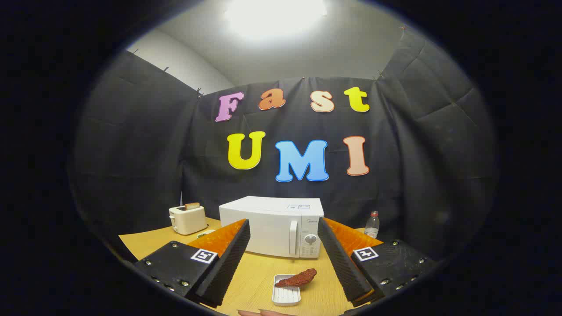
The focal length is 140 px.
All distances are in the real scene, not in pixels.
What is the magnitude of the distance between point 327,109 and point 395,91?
24.49 inches

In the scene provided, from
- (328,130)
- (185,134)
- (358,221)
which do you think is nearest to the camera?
(358,221)

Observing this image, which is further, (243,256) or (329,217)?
(329,217)

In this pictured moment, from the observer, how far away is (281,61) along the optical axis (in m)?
1.727

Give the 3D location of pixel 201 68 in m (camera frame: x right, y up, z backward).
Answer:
(-1.278, 1.666, -1.419)

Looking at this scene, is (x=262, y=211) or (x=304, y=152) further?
(x=304, y=152)

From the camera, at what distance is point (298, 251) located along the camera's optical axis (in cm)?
43.2

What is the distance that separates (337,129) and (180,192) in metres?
1.369

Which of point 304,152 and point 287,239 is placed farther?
point 304,152

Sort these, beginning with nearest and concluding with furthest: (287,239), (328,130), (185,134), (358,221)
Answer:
(287,239), (358,221), (328,130), (185,134)

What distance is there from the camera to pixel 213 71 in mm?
1704

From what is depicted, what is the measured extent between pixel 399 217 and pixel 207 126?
1.725 m

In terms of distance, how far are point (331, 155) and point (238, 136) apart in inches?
27.15

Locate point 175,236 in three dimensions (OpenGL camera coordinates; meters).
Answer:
(-0.588, -0.448, -0.503)

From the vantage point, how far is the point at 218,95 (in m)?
1.170

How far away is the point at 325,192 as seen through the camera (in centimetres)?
84.9

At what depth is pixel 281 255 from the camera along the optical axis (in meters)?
0.448

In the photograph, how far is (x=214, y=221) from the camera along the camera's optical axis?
847mm

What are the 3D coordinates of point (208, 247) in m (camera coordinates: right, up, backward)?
(-0.057, -0.072, -0.078)

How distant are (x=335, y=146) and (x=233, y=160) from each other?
0.716 m

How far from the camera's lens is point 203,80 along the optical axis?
1550 mm

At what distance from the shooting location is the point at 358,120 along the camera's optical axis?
35.98 inches

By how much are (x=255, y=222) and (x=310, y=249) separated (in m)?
0.229
